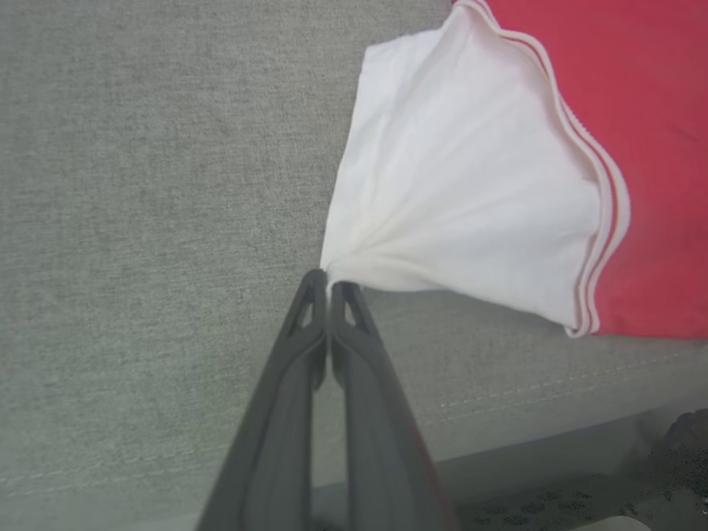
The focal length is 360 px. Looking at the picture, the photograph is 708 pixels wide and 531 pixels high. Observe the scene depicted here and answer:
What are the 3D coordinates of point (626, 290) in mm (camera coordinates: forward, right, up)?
(166, 125, -11)

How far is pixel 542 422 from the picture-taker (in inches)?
6.49

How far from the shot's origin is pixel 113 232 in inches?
5.15

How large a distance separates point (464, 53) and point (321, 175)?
92mm

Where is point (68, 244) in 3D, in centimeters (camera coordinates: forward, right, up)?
(12.8, -10.7, 0.8)

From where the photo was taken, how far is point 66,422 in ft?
0.40

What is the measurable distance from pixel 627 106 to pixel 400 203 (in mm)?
136

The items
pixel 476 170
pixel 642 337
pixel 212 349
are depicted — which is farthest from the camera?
pixel 642 337

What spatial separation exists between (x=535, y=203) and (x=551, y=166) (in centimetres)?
2.2

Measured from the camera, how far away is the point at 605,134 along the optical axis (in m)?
0.17

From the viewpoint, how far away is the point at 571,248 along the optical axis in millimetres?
158

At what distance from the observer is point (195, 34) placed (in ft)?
0.50

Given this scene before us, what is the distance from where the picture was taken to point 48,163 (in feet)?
0.43

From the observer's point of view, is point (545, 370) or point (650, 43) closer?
point (545, 370)

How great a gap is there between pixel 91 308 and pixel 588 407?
21.5cm

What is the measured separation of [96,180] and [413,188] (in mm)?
124

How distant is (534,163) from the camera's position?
15.8 cm

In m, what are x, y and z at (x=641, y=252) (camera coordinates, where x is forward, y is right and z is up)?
(0.166, 0.133, 0.006)

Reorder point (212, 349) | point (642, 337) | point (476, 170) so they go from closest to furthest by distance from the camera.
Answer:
point (212, 349)
point (476, 170)
point (642, 337)

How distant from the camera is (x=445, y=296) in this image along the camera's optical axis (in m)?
0.15

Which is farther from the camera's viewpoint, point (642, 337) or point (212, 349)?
point (642, 337)

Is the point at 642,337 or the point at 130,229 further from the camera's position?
the point at 642,337

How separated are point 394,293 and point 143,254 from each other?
97mm
